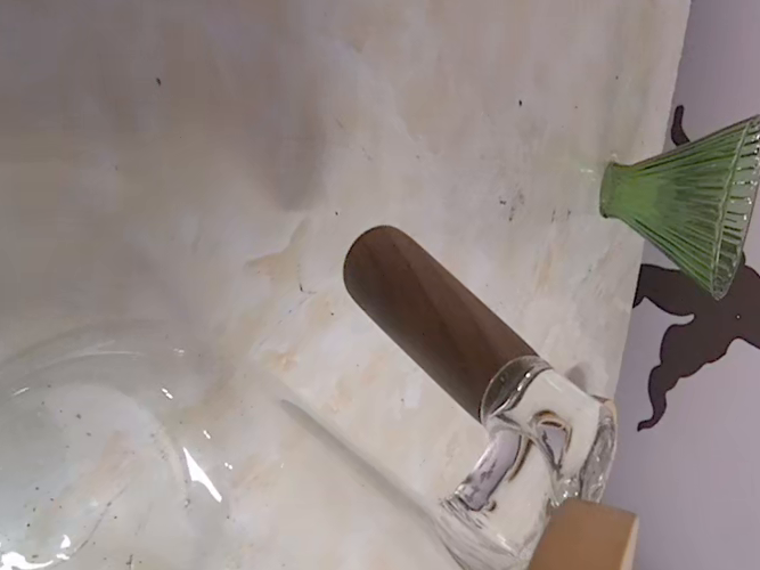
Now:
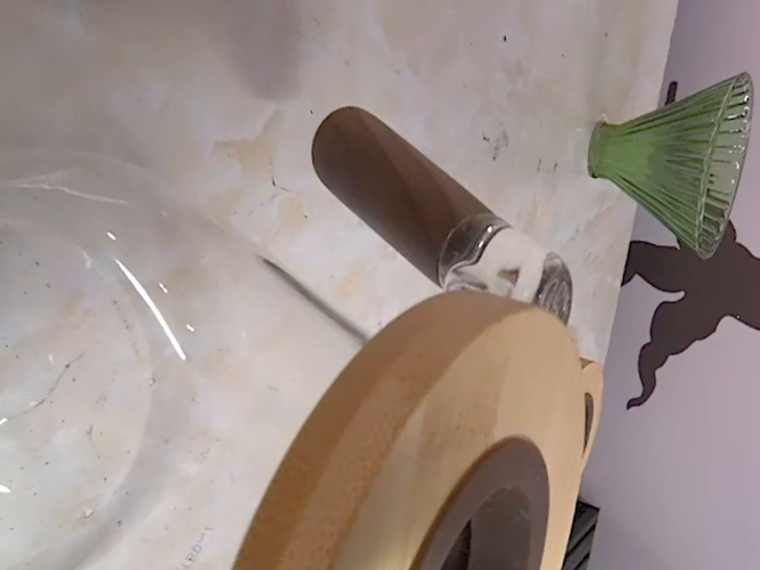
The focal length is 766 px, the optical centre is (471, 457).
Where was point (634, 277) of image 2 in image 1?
[643, 300]
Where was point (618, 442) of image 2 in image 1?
[633, 469]
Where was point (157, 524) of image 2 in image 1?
out of view
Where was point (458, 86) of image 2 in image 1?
[476, 157]
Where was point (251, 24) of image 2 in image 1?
[278, 142]
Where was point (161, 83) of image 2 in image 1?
[193, 218]
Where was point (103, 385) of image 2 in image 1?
[141, 516]
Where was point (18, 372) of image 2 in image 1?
[61, 520]
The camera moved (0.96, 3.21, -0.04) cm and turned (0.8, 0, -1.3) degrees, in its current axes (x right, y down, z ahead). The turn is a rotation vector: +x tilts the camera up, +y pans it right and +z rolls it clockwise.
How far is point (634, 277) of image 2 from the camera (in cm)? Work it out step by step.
Same point in image 1: (643, 300)
Lens distortion: small, but non-square pixels can throw off triangulation
Estimated depth: about 67.5 cm
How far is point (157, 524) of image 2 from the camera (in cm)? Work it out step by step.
Same point in image 1: out of view, so can't triangulate
Estimated depth: about 22.8 cm
